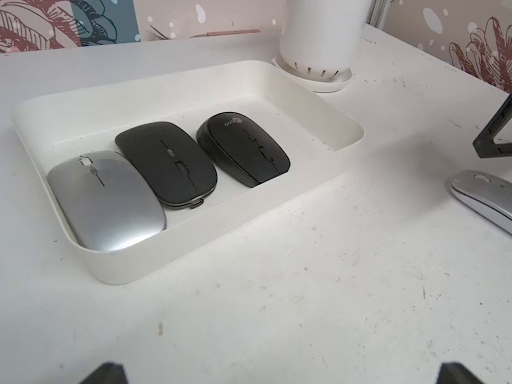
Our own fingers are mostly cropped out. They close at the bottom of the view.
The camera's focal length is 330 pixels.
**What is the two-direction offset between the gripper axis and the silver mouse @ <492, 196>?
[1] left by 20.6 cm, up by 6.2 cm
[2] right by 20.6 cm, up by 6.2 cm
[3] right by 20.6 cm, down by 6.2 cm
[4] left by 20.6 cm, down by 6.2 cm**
[3]

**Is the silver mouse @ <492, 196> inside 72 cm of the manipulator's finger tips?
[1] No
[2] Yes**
[2]

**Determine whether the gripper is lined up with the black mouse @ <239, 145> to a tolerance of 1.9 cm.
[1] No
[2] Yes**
[1]

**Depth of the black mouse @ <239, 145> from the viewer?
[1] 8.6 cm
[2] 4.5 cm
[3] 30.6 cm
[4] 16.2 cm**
[3]

